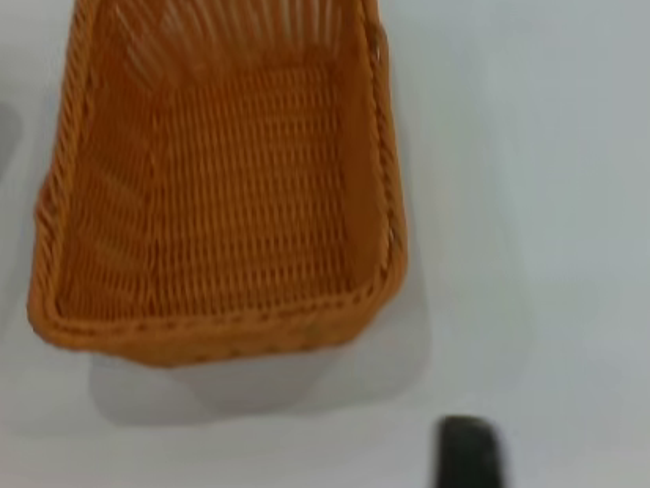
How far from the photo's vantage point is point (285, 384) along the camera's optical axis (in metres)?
0.534

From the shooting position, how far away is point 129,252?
1.897 feet

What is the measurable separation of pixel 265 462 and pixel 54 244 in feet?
0.526

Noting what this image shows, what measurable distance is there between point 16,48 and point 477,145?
0.358m

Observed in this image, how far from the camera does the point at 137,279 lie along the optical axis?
1.880 ft

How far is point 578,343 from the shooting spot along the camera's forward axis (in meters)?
0.524

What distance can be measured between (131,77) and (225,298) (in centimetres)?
18.3

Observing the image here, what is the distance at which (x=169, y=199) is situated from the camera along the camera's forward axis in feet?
2.014

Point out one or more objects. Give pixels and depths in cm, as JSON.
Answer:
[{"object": "orange-tan wicker basket", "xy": [221, 142], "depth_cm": 63.7}]

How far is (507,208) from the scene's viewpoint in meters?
0.581

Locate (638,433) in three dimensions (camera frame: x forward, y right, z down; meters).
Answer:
(0.491, 0.159, 0.097)

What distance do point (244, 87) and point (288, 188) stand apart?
9.7 centimetres

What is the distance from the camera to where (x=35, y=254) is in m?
0.510

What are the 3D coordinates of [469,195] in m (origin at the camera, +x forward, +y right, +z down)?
(0.590, 0.090, -0.030)

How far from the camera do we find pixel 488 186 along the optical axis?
592mm
